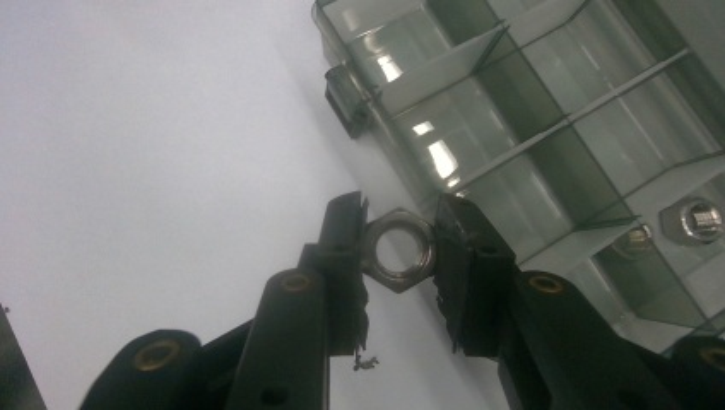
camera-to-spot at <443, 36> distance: 19 cm
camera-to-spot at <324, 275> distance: 8 cm
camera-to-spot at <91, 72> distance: 19 cm
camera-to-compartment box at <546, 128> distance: 16 cm
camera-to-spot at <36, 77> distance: 19 cm
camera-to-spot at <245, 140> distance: 18 cm
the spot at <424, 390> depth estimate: 17 cm
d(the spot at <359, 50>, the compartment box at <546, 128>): 10 cm
